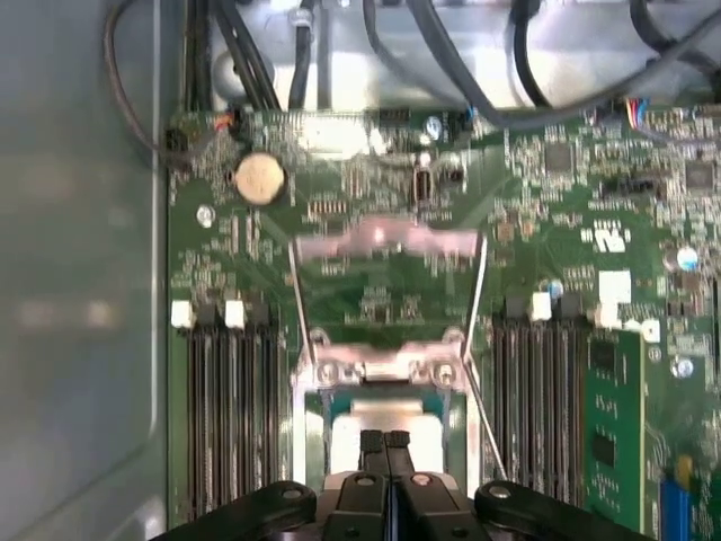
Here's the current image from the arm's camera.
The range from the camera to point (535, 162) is 184 mm.
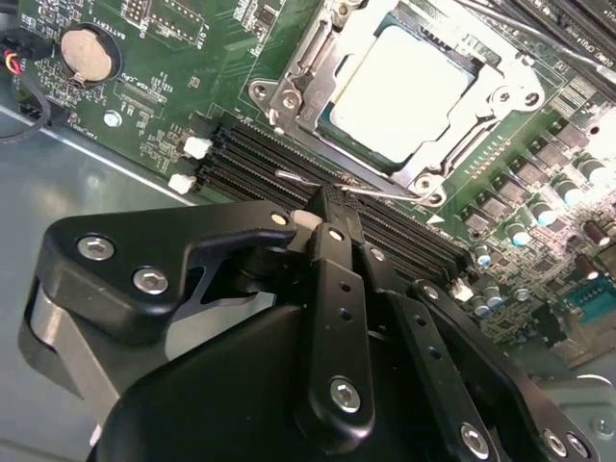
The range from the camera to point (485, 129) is 154 mm.
